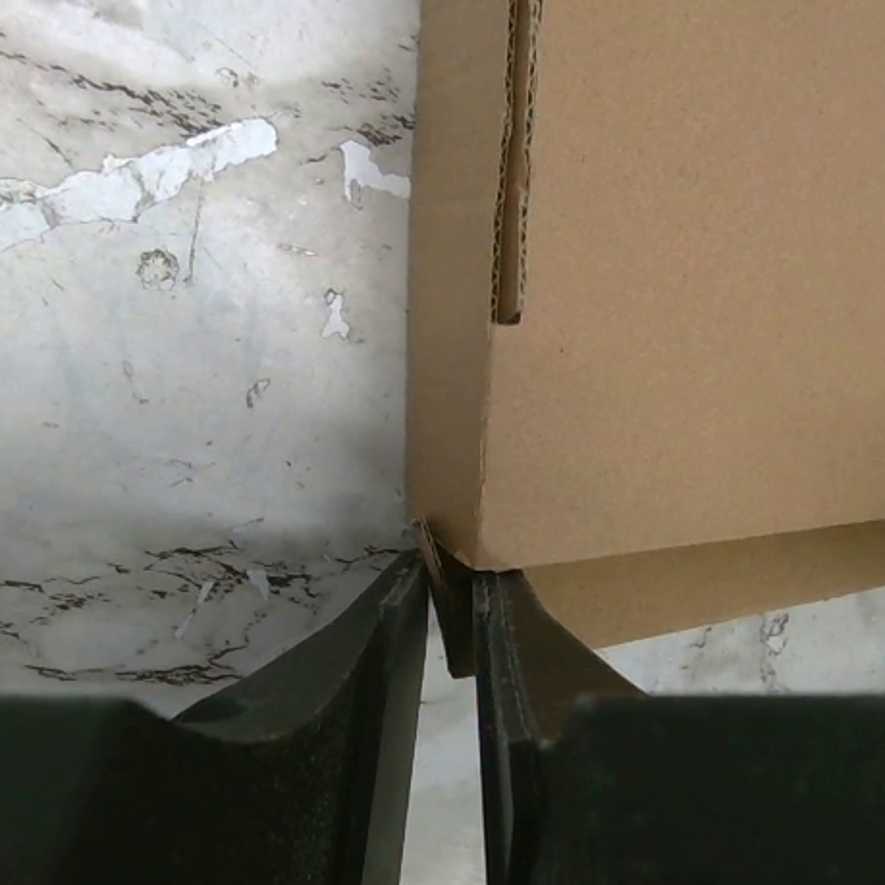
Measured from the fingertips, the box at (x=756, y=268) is 79 mm away.
